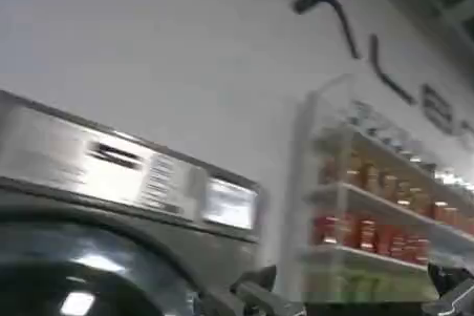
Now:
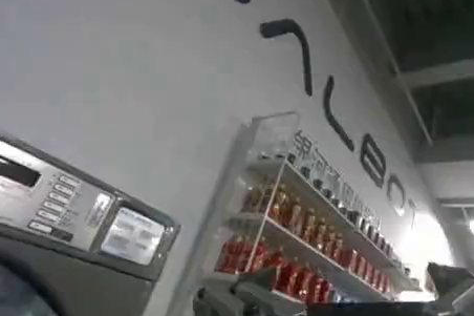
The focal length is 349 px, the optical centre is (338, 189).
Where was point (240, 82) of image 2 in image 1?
[288, 63]
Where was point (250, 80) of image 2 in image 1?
[296, 58]
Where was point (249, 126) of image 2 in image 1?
[306, 104]
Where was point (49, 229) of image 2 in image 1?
[159, 204]
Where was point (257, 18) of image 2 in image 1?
out of view
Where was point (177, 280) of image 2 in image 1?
[279, 260]
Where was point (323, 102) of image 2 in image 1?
[372, 62]
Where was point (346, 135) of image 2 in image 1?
[404, 92]
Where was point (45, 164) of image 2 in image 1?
[142, 148]
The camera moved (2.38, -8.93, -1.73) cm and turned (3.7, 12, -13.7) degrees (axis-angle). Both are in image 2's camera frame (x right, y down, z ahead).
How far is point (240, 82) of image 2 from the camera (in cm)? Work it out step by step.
In image 1: (288, 63)
Lens distortion: small
Without the rotation = (288, 63) rotated by (-3.7, -12, 13.7) degrees = (243, 66)
Parallax in y = 66 - 82 = -16 px
Pixels from centre = 66 - 189 = -123 px
Depth = (focal length * move down - pixels from centre * move ahead) / parallax = (349 * (-8.93) - (-123) * (-1.73)) / (-16) = (-3116.57 - 212.79) / (-16) = -3329.36 / (-16) = 208.1 cm
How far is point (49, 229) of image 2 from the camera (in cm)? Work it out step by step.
In image 1: (159, 204)
Lens distortion: small
Without the rotation = (159, 204) rotated by (-3.7, -12, 13.7) degrees = (53, 172)
Parallax in y = 172 - 229 = -57 px
Pixels from centre = 172 - 189 = -17 px
Depth = (focal length * move down - pixels from centre * move ahead) / parallax = (349 * (-8.93) - (-17) * (-1.73)) / (-57) = (-3116.57 - 29.41) / (-57) = -3145.98 / (-57) = 55.2 cm
